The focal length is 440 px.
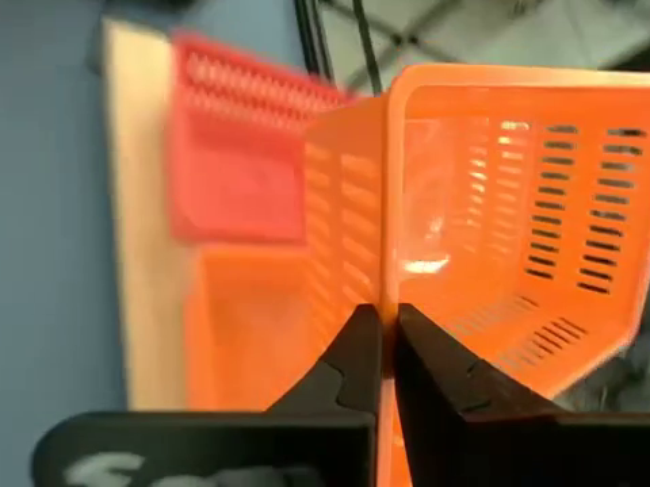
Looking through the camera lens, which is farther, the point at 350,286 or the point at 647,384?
the point at 647,384

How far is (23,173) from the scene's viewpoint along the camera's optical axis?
0.263m

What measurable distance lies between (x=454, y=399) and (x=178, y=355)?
0.703 ft

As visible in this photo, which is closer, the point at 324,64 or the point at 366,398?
the point at 366,398

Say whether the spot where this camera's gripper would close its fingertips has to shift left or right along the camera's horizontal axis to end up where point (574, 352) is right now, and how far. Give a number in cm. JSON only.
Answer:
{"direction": "right", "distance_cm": 8.8}

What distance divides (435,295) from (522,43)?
11.797 ft

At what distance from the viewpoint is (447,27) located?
249.2 cm

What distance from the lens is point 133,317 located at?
0.235 m

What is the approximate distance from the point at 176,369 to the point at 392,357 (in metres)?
0.185

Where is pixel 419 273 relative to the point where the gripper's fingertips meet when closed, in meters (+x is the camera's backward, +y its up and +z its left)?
(-0.094, 0.005, -0.030)

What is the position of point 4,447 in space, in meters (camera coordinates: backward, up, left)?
(-0.224, -0.103, 0.162)

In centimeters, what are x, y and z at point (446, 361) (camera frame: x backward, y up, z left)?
(-7.2, -2.0, -2.0)

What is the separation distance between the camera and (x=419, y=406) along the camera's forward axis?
7.5 centimetres

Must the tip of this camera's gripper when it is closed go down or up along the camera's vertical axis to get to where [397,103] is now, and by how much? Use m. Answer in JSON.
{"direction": "up", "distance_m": 0.048}

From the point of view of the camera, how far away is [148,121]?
277 mm

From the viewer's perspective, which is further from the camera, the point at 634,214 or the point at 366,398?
the point at 634,214

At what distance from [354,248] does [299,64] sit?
383mm

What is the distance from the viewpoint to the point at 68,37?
0.993ft

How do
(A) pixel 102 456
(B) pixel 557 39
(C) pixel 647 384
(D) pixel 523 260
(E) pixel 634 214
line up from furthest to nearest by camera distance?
1. (B) pixel 557 39
2. (C) pixel 647 384
3. (D) pixel 523 260
4. (E) pixel 634 214
5. (A) pixel 102 456

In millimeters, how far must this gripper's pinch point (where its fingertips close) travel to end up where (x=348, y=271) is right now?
18

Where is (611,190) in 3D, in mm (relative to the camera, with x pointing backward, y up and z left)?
(-182, 23, -123)

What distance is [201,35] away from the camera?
0.378 meters

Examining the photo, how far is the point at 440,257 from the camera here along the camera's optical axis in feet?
0.673

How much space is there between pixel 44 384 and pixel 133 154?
137 millimetres

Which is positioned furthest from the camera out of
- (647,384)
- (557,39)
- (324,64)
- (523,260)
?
(557,39)

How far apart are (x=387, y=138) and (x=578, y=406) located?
7.891 ft

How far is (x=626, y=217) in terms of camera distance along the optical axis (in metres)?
0.180
